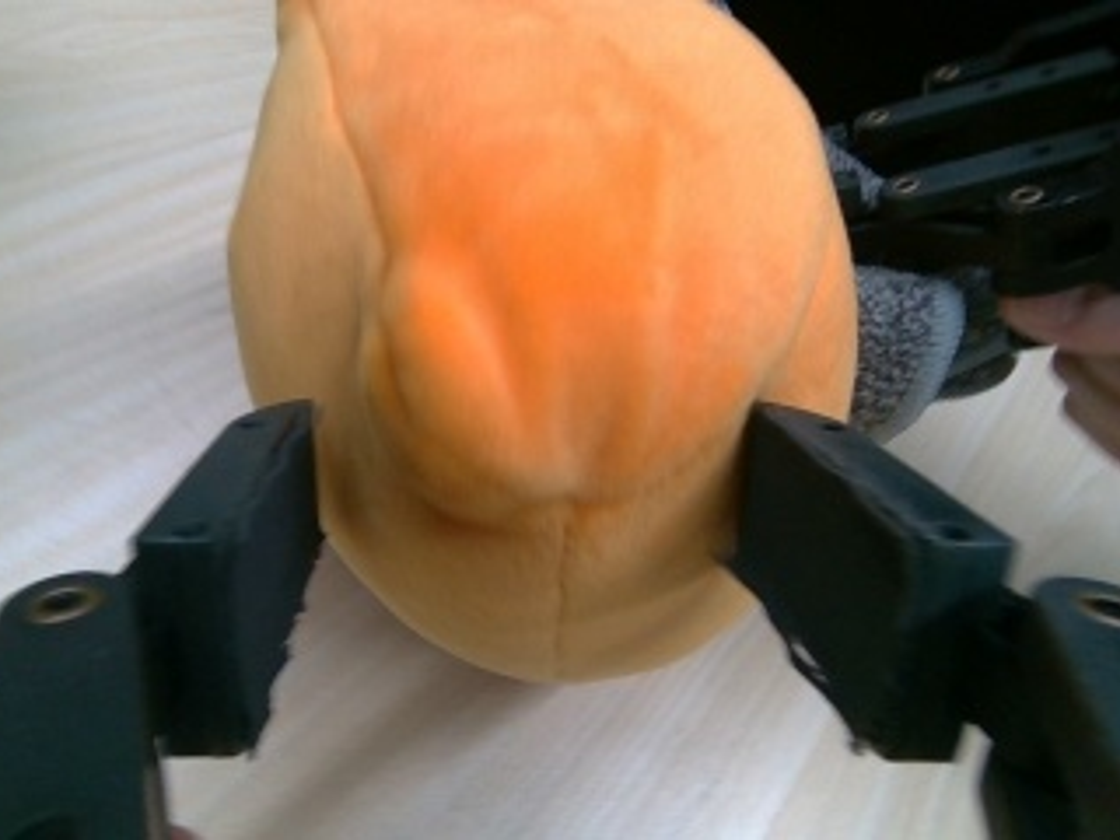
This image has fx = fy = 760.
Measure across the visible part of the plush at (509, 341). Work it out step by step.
Physical span ≈ 9.4 cm
Edge pixels: (239, 341), (855, 341)
Span in pixels = 855 - 239 = 616 px
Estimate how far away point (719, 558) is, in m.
0.104
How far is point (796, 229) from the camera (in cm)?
9.5
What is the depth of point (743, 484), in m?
0.099
